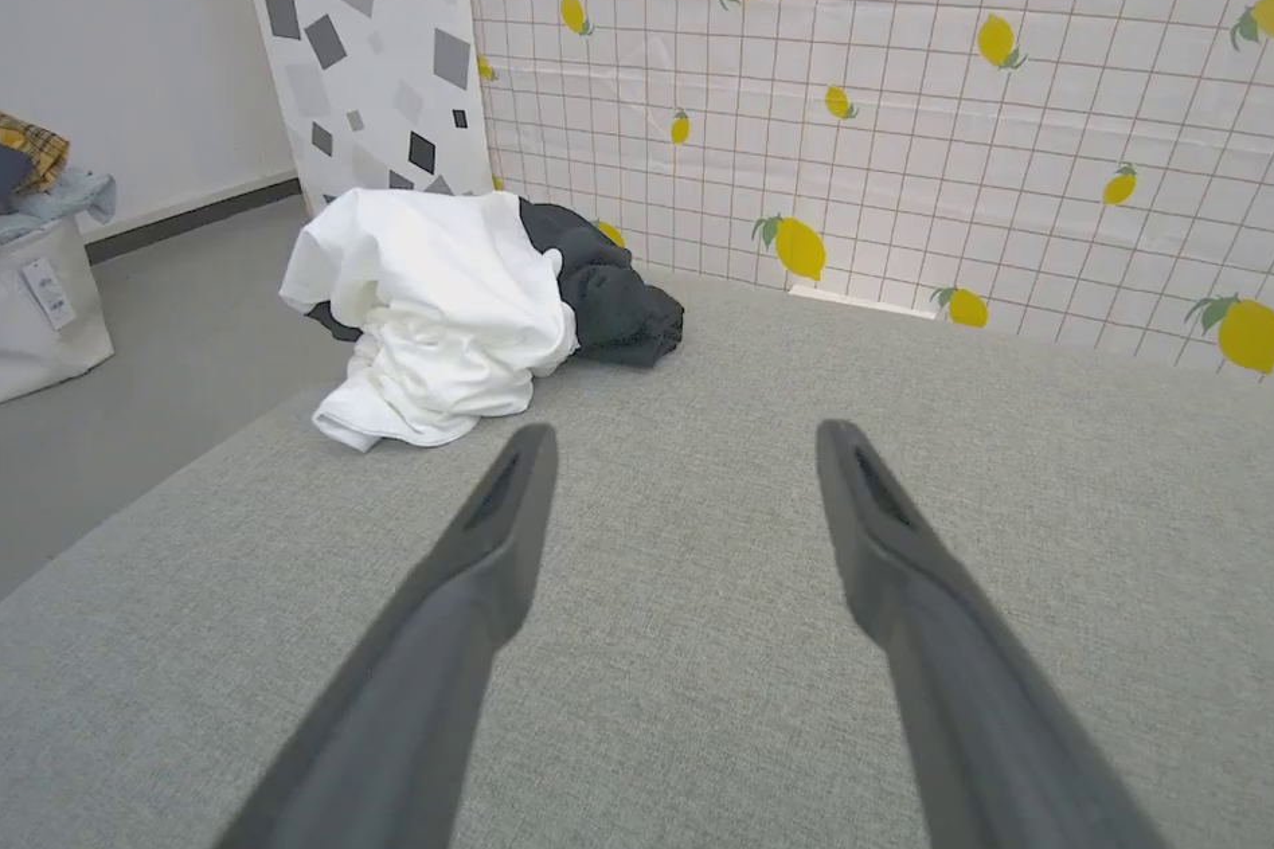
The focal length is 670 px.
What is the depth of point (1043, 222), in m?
0.82
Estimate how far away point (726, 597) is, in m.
0.27
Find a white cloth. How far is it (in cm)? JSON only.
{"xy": [428, 270], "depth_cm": 32.4}
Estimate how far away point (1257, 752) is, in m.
0.20
